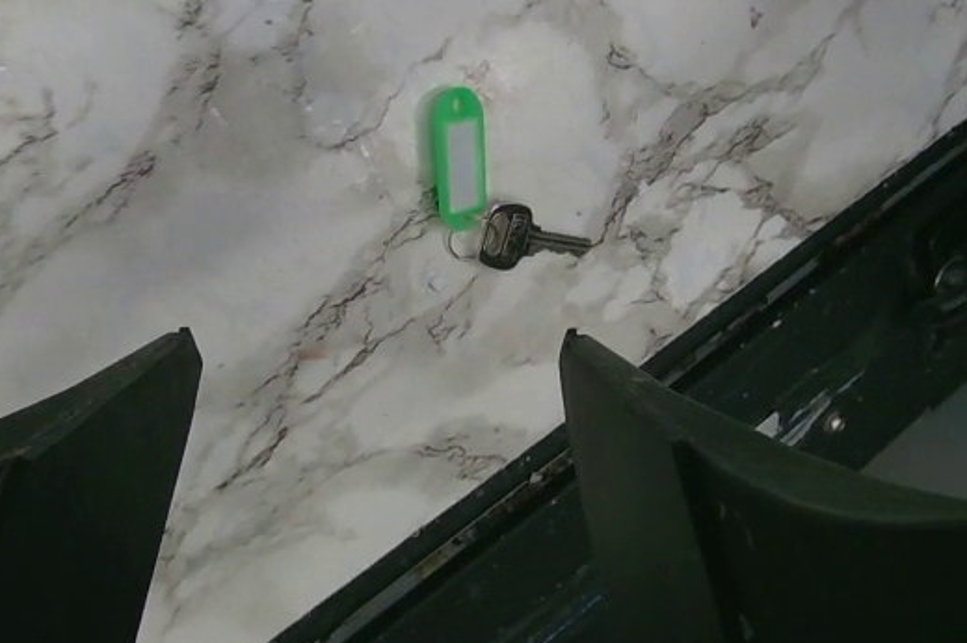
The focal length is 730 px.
Query: Along the viewing direction, how far away is the green key tag seen at x=460, y=121?
A: 15 inches B: 10 inches C: 6 inches
Result: B
Query: Looking at this photo, what's the depth of the silver key seen at x=512, y=238?
A: 4 inches B: 6 inches C: 2 inches D: 10 inches
Result: D
Query: how long is the green key tag seen at x=460, y=121
A: 2 inches B: 1 inch
Result: A
